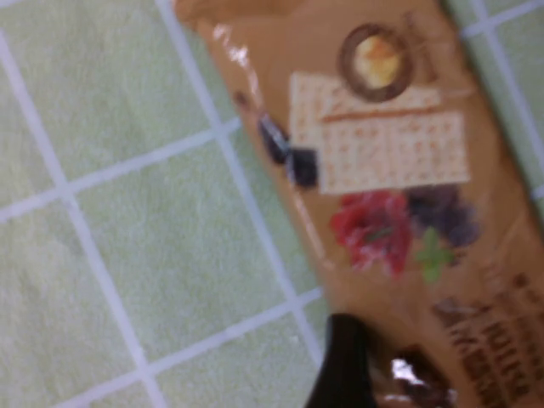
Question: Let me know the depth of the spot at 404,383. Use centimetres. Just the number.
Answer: 11.5

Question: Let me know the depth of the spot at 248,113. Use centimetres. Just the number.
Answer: 11.9

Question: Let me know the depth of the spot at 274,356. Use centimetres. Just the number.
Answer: 13.0

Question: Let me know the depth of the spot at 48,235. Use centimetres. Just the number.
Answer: 12.3

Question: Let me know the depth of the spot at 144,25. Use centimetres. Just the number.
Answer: 12.9

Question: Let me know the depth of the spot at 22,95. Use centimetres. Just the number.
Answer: 12.4

